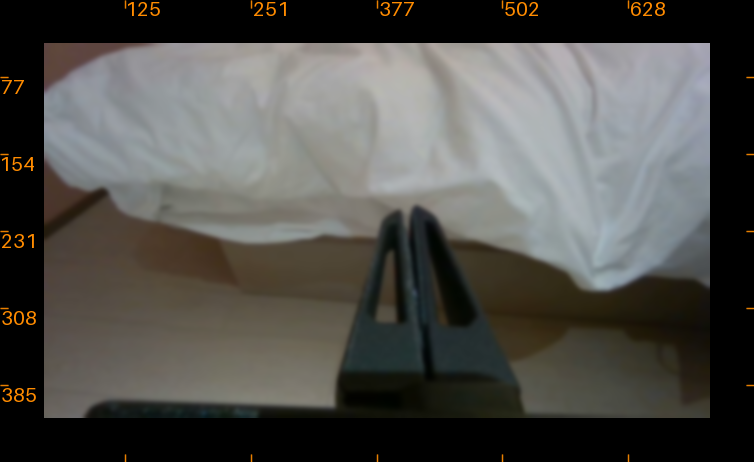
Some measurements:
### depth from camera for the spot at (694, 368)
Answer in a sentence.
The spot at (694, 368) is at a depth of 74.6 cm.

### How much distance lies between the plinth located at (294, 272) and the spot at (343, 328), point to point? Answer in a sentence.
A straight line from the plinth located at (294, 272) to the spot at (343, 328) would be 19.6 cm long.

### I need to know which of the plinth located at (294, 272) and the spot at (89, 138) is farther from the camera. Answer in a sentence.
Of the plinth located at (294, 272) and the spot at (89, 138), the more remote from the camera is the plinth located at (294, 272).

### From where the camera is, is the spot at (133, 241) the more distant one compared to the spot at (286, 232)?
yes

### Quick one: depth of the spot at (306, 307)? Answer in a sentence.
The spot at (306, 307) sits 93.0 cm from the camera.

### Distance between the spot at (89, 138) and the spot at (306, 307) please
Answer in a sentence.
As the crow flies, the spot at (89, 138) to the spot at (306, 307) is 59.3 cm.

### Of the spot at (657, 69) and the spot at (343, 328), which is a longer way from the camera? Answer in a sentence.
Checking the spot at (657, 69) against the spot at (343, 328), the farther from the camera turns out to be the spot at (343, 328).

